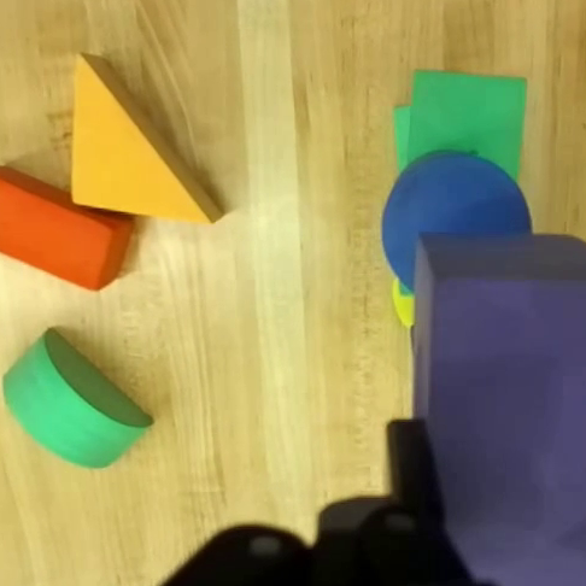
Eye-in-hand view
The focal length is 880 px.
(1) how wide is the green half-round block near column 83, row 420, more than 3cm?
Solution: yes
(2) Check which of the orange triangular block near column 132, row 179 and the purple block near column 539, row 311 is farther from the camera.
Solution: the orange triangular block
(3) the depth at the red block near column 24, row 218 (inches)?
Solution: about 17.7in
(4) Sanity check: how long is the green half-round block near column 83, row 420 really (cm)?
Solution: about 7.5cm
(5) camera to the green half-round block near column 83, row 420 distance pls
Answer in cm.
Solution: about 47.8cm
